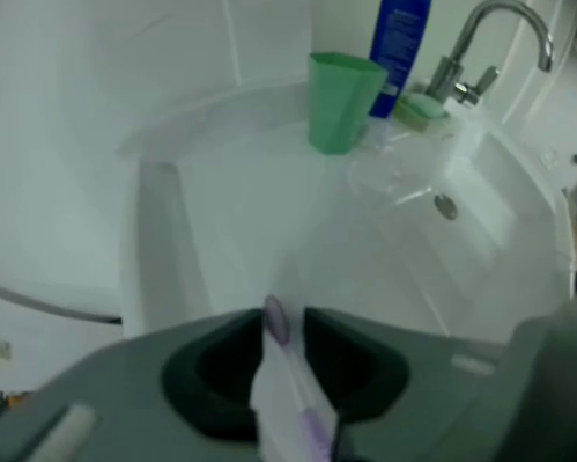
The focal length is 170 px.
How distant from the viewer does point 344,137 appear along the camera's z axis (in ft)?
0.530

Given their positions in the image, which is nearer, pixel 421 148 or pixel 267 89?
pixel 267 89

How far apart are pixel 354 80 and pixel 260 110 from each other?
116mm

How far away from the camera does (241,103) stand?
0.167 meters

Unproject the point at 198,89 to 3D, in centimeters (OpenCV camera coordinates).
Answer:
(-10.5, -16.5, 15.2)

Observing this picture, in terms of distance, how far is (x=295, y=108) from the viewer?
0.187 meters

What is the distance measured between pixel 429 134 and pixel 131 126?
41.8 centimetres

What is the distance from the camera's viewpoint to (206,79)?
146mm

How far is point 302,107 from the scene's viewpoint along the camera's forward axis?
7.40 inches

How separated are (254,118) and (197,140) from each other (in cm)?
7.5

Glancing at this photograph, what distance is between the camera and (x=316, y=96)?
133mm

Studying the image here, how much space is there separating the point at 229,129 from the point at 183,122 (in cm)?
5.5

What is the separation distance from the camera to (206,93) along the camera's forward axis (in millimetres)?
160

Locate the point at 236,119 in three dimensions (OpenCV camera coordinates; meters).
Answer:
(-0.061, -0.131, 0.177)

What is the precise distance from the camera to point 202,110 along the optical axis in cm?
15.8

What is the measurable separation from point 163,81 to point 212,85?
57 millimetres

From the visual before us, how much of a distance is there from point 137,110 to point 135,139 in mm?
35

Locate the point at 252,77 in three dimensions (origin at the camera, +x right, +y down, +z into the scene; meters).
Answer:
(-0.043, -0.188, 0.165)

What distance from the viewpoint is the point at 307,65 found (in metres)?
0.172
